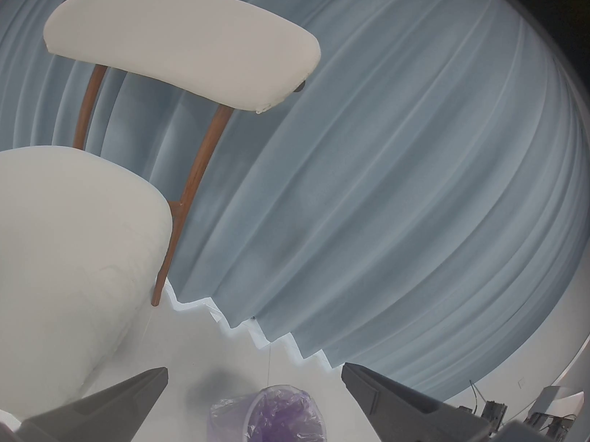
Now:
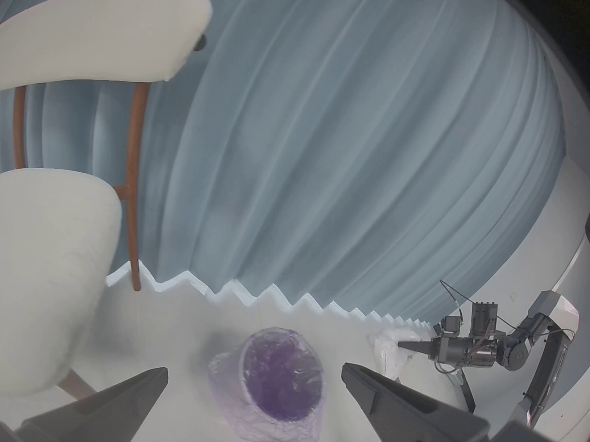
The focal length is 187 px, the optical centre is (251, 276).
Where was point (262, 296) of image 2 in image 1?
[276, 342]
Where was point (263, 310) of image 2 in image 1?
[273, 356]
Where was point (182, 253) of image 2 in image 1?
[211, 280]
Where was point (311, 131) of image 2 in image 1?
[367, 195]
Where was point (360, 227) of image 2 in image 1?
[392, 298]
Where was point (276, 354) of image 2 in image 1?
[281, 412]
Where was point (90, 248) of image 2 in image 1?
[134, 267]
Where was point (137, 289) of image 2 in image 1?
[155, 303]
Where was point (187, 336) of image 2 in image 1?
[192, 366]
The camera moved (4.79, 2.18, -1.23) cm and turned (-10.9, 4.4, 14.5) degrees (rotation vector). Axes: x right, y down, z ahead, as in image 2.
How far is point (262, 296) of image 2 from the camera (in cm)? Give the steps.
Same point in image 1: (276, 342)
Lens distortion: small
With the camera's turn undone = (276, 342) rotated by (10.9, -4.4, -14.5) degrees = (271, 298)
Disparity in x = 271 - 262 = 9 px, too small to triangulate
Depth by eye ≈ 86.9 cm
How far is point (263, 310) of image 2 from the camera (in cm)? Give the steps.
Same point in image 1: (273, 356)
Lens distortion: small
With the camera's turn undone = (273, 356) rotated by (10.9, -4.4, -14.5) degrees = (272, 311)
Disparity in x = 272 - 263 = 9 px, too small to triangulate
Depth by eye ≈ 81.1 cm
